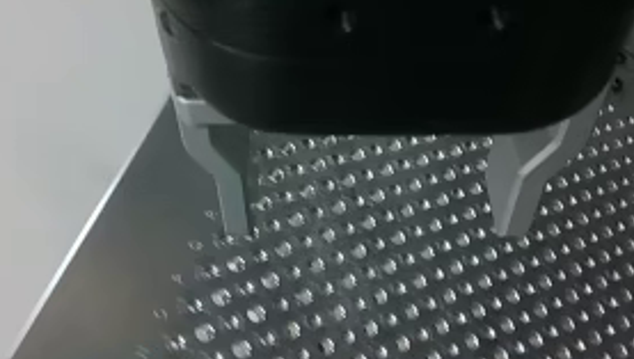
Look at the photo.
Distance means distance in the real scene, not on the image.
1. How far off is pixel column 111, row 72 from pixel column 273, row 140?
I get 3.9 inches.
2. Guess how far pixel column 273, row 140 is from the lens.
15.8 inches.
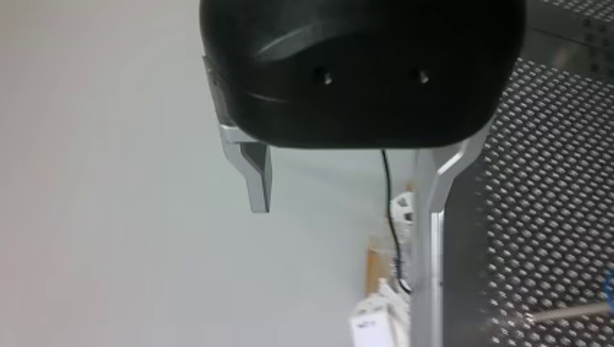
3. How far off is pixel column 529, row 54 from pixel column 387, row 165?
I get 12.2 inches.
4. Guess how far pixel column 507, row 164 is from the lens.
22.2 inches.
